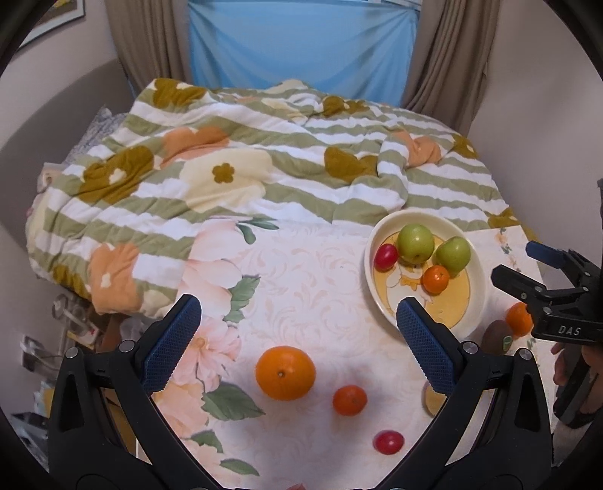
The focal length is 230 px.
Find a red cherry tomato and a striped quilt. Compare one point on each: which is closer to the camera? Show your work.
Red cherry tomato: pixel (386, 256), depth ≈ 27.9 cm
Striped quilt: pixel (114, 230), depth ≈ 53.0 cm
Depths: 27.9 < 53.0
Closer to the camera: red cherry tomato
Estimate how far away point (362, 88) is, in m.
1.21
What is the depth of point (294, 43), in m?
1.00
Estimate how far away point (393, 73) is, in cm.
110.3
